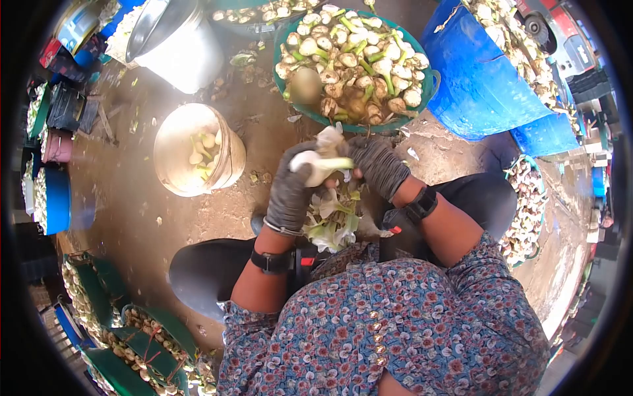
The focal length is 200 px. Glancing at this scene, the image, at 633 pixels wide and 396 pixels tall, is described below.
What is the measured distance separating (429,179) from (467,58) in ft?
1.62

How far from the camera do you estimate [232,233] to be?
0.71 meters

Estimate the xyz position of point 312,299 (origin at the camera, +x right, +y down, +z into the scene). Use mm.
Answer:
(-9, 151, 241)

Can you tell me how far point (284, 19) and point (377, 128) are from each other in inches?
20.70

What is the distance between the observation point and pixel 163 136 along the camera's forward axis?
1.535 feet

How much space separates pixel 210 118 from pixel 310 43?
0.42 metres

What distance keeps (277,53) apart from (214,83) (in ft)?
1.18

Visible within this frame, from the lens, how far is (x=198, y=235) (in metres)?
0.70

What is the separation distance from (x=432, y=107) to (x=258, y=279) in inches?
33.34

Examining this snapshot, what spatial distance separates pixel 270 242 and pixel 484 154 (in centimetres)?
104.8

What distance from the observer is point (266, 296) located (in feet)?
0.93

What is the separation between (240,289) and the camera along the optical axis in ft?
0.94

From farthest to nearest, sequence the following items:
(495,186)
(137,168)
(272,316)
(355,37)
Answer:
(137,168)
(355,37)
(495,186)
(272,316)

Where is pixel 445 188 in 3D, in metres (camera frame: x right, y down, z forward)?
(0.289, 0.004, 0.402)

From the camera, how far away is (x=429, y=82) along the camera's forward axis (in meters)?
0.55

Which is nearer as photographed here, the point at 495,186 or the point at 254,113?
the point at 495,186

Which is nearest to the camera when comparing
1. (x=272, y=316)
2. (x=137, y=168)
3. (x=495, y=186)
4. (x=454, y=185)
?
(x=272, y=316)

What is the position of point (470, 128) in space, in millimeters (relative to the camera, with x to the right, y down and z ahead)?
(609, -235, 623)

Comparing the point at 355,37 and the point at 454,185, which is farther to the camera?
the point at 355,37

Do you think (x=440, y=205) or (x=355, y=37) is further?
(x=355, y=37)

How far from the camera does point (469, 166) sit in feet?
2.42

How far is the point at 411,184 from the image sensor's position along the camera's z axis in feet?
0.95

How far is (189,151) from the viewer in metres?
0.62
